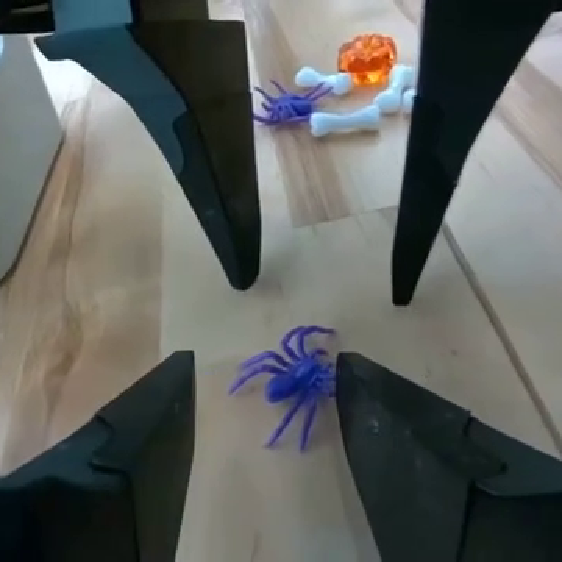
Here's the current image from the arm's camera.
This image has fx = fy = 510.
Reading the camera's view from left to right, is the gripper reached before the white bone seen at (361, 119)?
yes

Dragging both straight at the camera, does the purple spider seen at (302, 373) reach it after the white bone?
no

